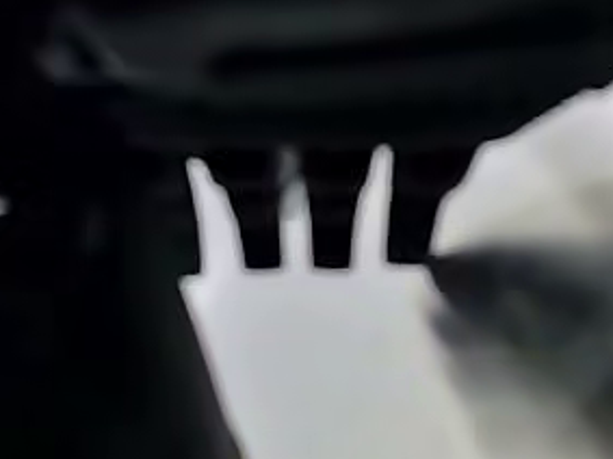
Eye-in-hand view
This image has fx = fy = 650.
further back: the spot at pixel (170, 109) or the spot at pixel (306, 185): spot at pixel (306, 185)
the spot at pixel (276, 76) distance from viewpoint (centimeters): 6.4
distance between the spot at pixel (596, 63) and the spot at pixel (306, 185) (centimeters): 9.4
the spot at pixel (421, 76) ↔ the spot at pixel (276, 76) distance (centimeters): 1.4
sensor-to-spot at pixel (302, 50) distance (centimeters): 6.1
